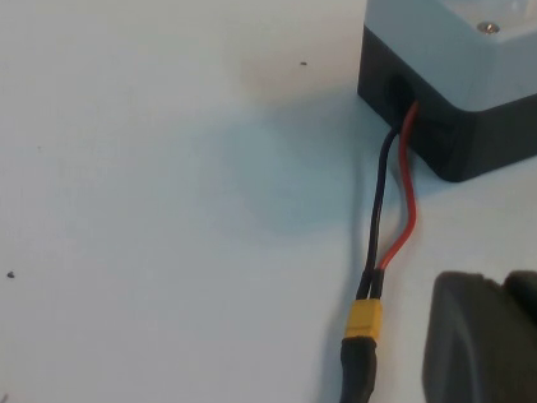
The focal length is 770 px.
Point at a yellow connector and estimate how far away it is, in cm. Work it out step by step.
Location: (365, 322)
Edges: (349, 316), (381, 320)
Size in the image = √((381 − 349)² + (320 − 316)²) = 32 px
Actual size ≈ 1.0 cm
Distance from the camera = focal length × actual size / size in the image = 770 × 1.0 / 32 = 24.1 cm
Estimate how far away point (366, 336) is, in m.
0.250
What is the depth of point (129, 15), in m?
0.415
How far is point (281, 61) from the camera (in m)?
0.376
